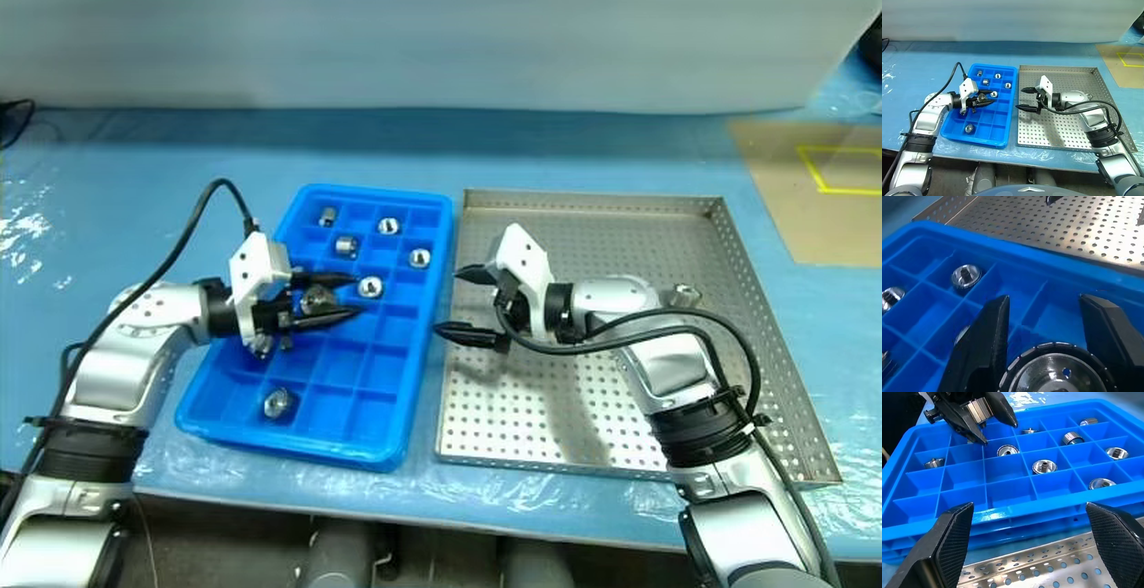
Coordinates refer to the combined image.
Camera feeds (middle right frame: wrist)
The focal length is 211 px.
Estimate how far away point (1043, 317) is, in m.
0.184
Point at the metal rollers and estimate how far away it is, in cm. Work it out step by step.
Pixel: (1056, 378)
Edge pixels: (1003, 376), (1111, 376)
Size in pixels = 1111 − 1003 = 108 px
Physical size ≈ 3.5 cm
Depth = focal length × physical size / size in pixels = 211 × 3.5 / 108 = 6.8 cm
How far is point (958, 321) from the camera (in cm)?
17.9
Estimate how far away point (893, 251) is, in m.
0.222
